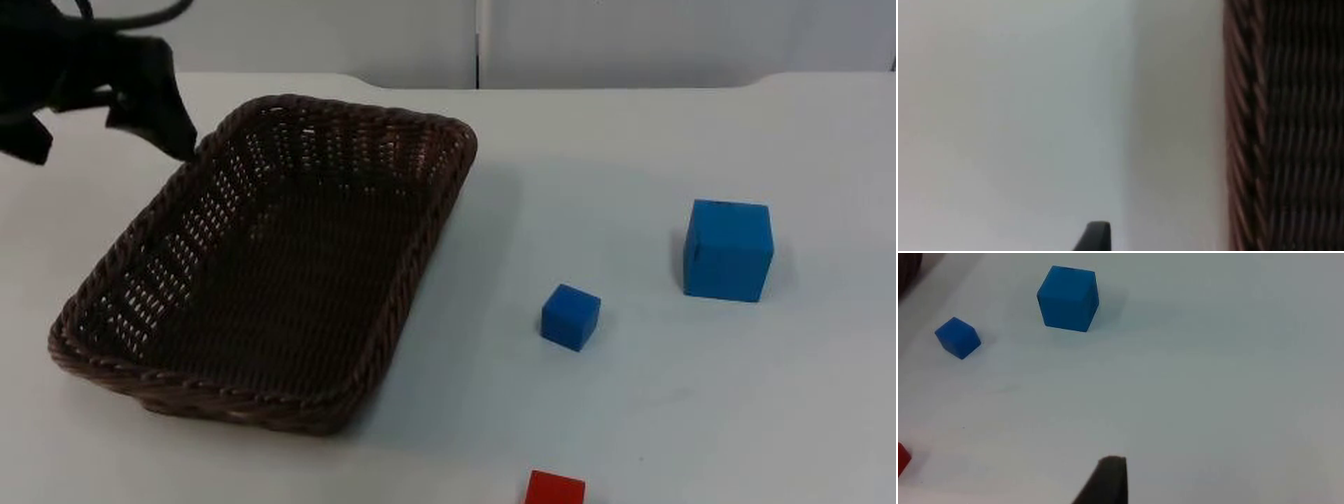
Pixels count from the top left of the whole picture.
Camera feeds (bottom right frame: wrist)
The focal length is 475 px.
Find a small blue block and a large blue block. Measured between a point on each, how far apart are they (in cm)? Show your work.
Small blue block: at (957, 337), depth ≈ 49.6 cm
Large blue block: at (1068, 299), depth ≈ 49.6 cm
Gap across the image ≈ 12.0 cm
Depth gap = 49.6 - 49.6 = 0.0 cm
Total distance = sqrt(gap across the image^2 + depth gap^2) = sqrt(12.0^2 + 0.0^2) = 12.0 cm
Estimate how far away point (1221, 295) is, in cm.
56.6
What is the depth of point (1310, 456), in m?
0.426
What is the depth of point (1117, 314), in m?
0.550
